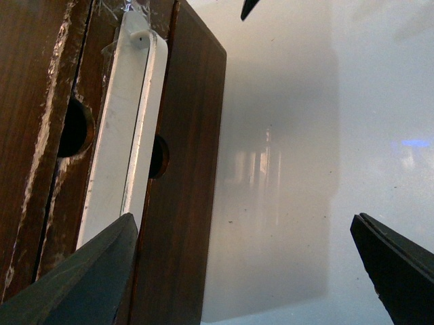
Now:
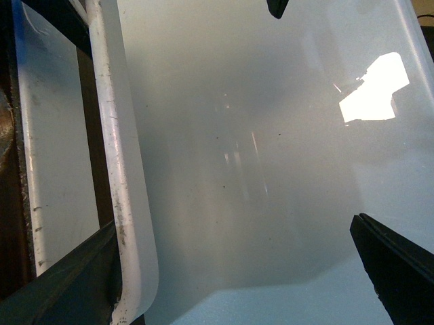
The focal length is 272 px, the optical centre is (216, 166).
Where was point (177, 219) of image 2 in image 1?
[285, 238]
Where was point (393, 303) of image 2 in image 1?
on the gripper
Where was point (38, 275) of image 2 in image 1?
on the gripper
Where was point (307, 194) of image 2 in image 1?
hidden
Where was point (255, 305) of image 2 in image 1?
out of view
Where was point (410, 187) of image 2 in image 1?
out of view
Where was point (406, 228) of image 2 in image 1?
out of view
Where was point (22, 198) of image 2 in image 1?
on the gripper
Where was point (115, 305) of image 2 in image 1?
on the gripper
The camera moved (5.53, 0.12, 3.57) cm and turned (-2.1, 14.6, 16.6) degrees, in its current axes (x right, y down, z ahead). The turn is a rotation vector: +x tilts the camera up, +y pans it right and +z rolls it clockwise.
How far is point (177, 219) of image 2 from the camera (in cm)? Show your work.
Same point in image 1: (285, 238)
Lens distortion: small
With the camera's turn undone = (285, 238) rotated by (2.1, -14.6, -16.6) degrees = (230, 213)
Shift in x = 230 - 177 = 53 px
Pixels from centre = 230 - 216 = 14 px
Depth = (focal length * move right - pixels from centre * move ahead) / shift = (272 * 5.53 - 14 * 3.57) / 53 = (1504.16 - 49.98) / 53 = 1454.18 / 53 = 27.4 cm
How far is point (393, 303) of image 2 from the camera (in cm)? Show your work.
Same point in image 1: it moves with the camera, so can't triangulate
Depth by eye ≈ 8.1 cm
